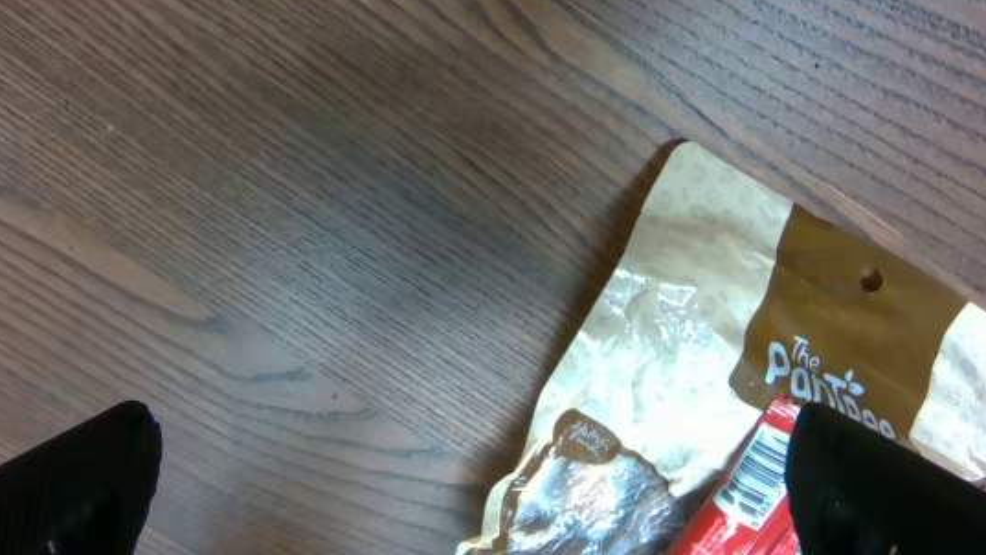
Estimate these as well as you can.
Input: Suppose the image is a map with north at the top. Is the red-and-white pack located at (742, 526) north of the packet located at (759, 307)?
Output: no
Input: Suppose the picture is drawn on a screen starting at its bottom row. Which shows up first, the red-and-white pack located at (742, 526) or the packet located at (759, 307)?
Output: the red-and-white pack
